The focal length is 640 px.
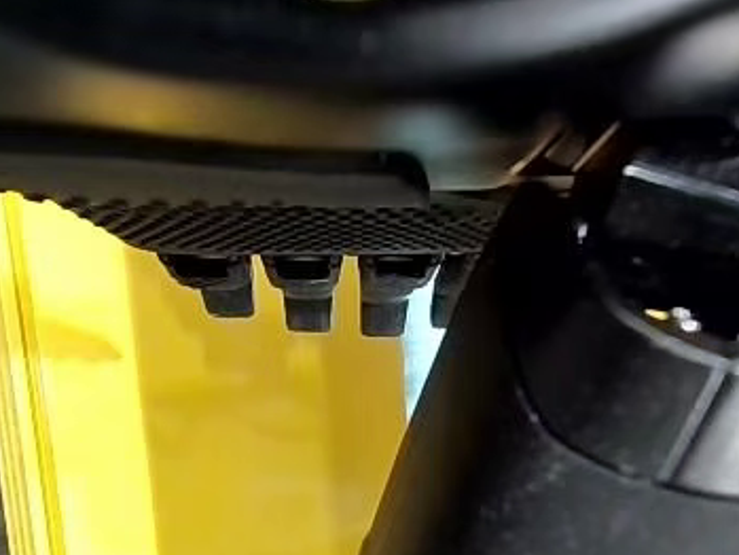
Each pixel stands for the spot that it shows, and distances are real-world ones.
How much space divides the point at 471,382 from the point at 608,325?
0.014 metres

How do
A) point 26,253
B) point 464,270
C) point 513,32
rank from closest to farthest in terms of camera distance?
point 513,32
point 464,270
point 26,253

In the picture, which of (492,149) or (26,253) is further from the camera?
(26,253)

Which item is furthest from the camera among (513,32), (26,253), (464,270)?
(26,253)

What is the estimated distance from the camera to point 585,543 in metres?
0.059

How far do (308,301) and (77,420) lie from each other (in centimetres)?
35.0

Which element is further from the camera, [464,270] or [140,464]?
[140,464]

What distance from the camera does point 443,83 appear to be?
5.7 centimetres

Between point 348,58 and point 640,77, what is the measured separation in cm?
2.4

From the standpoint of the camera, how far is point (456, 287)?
0.146 m

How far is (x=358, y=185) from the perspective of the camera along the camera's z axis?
6.7 cm

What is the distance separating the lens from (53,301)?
0.443 meters

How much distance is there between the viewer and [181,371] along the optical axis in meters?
0.511

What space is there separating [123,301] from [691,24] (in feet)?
1.567

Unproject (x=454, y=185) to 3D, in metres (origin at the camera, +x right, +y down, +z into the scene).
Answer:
(0.009, -0.009, 0.067)

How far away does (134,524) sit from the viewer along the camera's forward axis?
0.470m

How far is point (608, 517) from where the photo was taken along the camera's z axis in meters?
0.058

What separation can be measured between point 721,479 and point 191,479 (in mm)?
509

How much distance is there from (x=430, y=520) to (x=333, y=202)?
3.6cm

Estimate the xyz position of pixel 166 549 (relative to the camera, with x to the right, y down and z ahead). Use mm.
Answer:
(-161, 217, 487)

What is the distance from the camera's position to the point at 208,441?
0.523m

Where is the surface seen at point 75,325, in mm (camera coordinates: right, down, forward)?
(-207, 35, 453)

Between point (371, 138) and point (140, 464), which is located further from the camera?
point (140, 464)
